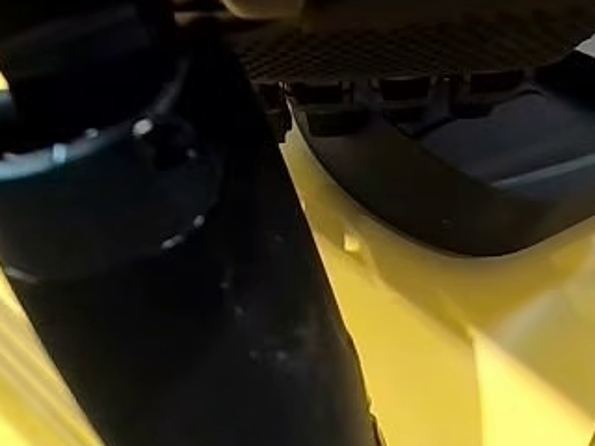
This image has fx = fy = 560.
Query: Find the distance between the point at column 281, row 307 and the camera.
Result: Estimated at 6.4 cm.
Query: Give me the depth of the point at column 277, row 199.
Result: Around 6.4 cm.
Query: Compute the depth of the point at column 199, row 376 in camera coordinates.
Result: It's about 6.4 cm away.
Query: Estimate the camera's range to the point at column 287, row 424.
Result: About 6.8 cm.
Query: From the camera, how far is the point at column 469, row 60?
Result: I'd estimate 7.0 cm.
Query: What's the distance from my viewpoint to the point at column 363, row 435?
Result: 7.6 cm or so.
